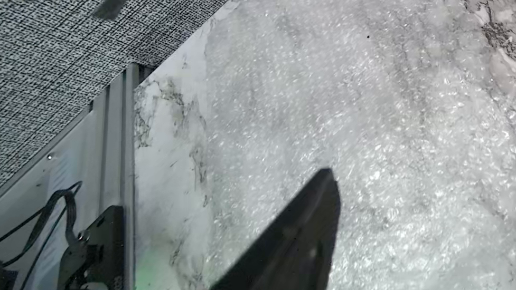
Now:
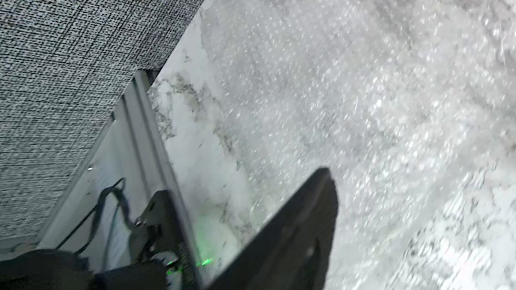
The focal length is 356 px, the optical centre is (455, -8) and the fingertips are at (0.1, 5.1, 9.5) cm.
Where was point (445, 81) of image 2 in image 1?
[454, 171]
